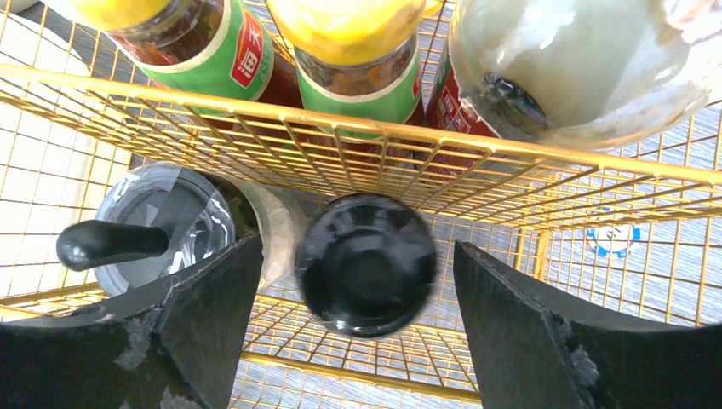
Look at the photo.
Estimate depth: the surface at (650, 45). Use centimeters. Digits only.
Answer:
7.2
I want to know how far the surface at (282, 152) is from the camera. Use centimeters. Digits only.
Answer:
15.1
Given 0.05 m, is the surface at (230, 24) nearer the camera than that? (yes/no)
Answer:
No
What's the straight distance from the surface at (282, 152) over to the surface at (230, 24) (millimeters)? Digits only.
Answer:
57
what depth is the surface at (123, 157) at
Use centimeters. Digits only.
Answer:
27.2
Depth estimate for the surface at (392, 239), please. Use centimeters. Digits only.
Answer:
14.0
